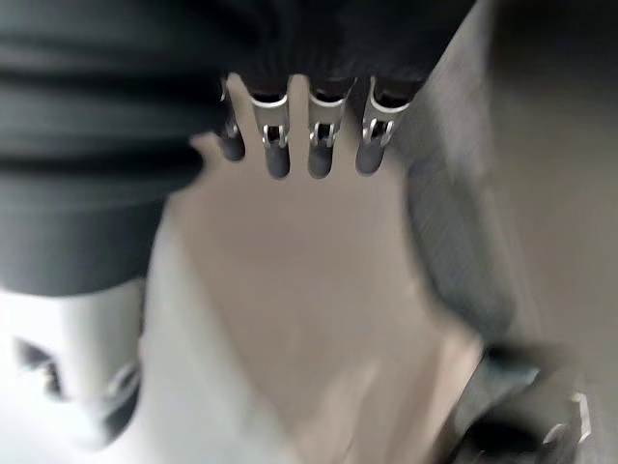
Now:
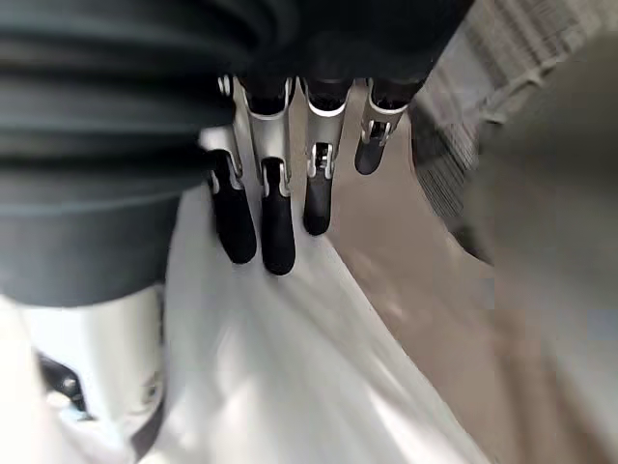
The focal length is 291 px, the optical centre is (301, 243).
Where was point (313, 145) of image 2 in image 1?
moved
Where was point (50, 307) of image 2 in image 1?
on the gripper
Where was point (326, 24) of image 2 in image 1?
on the gripper
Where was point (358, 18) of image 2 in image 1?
on the gripper
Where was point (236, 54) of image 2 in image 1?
on the gripper
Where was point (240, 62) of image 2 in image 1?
on the gripper
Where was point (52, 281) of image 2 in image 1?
on the gripper
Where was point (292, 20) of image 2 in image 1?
on the gripper
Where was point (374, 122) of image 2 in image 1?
on the gripper
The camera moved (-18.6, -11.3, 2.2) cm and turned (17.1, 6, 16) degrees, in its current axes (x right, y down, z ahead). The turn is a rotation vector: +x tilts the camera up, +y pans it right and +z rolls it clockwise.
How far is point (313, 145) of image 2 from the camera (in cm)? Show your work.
Match in image 1: it moved, so can't triangulate
Depth ≈ 13.2 cm
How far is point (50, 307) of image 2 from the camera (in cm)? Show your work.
Match in image 1: it moves with the camera, so can't triangulate
Depth ≈ 5.4 cm
